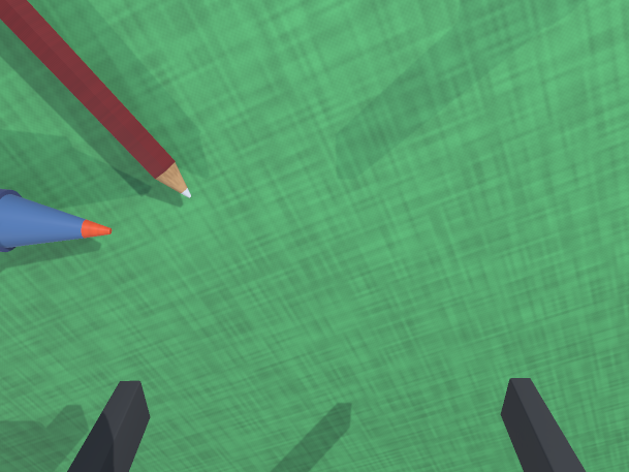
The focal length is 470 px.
The off-center distance of the surface at (314, 422) from the gripper centerline is 0.5cm left.
Ignoring sideways offset, the pencil at (88, 88) is ahead of the fingertips along the approach axis by 3.7cm.
In the wrist camera view, aligning the jaws with the pencil at (88, 88) takes a move of 6.0cm left and 7.1cm up.
